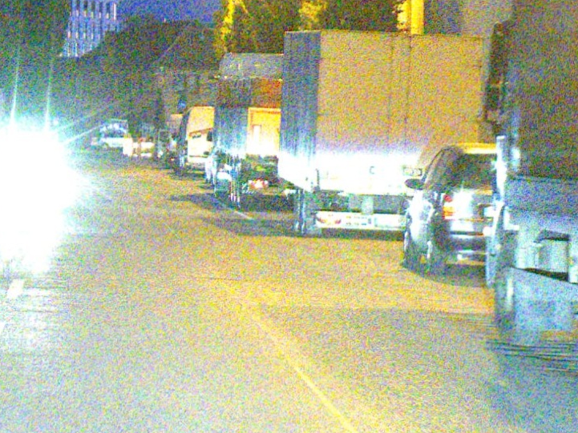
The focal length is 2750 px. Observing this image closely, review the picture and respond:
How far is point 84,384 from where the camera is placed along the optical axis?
16.6 m

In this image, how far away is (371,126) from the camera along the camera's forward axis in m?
42.9

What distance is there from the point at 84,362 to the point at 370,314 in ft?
25.1

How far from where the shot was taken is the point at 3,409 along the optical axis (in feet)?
49.1

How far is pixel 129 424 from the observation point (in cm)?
1441

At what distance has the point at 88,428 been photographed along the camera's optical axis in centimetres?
1423

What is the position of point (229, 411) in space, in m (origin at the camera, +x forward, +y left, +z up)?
(15.11, 0.33, -1.07)

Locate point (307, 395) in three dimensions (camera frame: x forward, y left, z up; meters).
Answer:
(16.37, -0.11, -1.06)

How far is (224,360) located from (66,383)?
7.75ft

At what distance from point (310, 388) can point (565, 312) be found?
4.65m

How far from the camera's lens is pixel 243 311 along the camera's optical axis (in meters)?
24.8

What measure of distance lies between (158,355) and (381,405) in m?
3.41

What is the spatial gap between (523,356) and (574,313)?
2.27 feet

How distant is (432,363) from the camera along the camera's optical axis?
19.2m

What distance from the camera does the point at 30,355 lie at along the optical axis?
732 inches

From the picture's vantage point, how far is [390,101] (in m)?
42.9

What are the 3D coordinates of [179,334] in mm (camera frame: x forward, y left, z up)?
(21181, 846, -909)

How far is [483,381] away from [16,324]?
16.9ft
